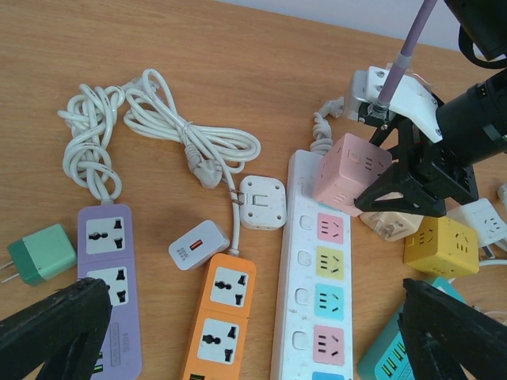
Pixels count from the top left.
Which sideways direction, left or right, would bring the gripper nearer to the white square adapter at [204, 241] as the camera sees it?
Left
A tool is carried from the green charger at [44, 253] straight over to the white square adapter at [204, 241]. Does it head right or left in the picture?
Right
